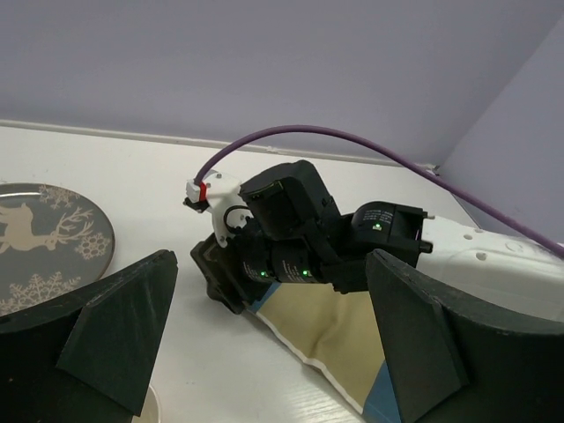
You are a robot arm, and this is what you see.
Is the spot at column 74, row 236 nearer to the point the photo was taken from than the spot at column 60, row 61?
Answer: yes
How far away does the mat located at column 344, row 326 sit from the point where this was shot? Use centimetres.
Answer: approximately 50.0 cm
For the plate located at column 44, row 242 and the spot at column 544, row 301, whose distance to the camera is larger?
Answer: the plate located at column 44, row 242
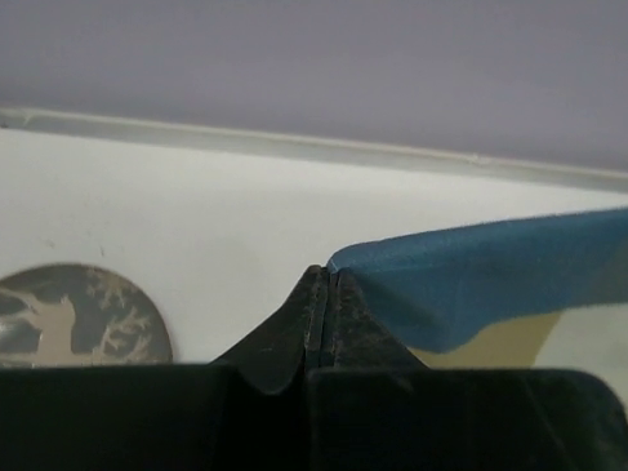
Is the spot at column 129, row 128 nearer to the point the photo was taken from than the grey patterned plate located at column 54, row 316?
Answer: no
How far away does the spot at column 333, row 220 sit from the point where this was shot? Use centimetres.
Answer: approximately 57.9 cm
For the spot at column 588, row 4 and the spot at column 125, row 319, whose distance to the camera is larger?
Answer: the spot at column 125, row 319
